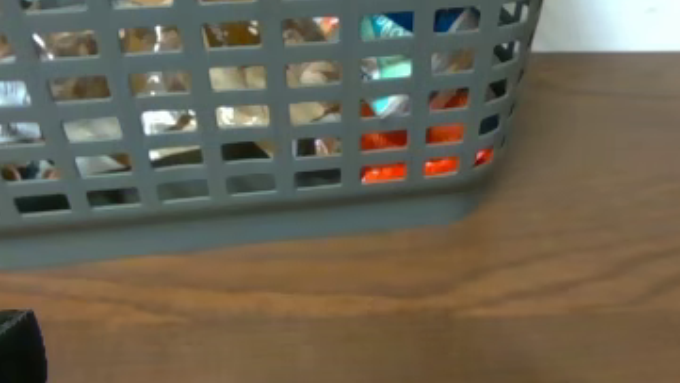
(1) Which one is farther, camera-wise: point [626, 180] or point [287, 263]? Reply in plain English.
Solution: Point [626, 180].
(2) Which is closer: point [520, 129], point [289, 48]? Reply in plain English.
Solution: It's point [289, 48].
(3) Can you estimate how far point [626, 180] is from point [338, 338]? Reply in plain English.
Solution: I'd say 242 mm.
(4) Which is nearest the camera out of point [494, 191] and point [338, 338]? Reply in plain English.
Solution: point [338, 338]
(5) Could you estimate how far point [534, 210] is from the camera? Reply in plain English.
Solution: Estimated at 395 mm.
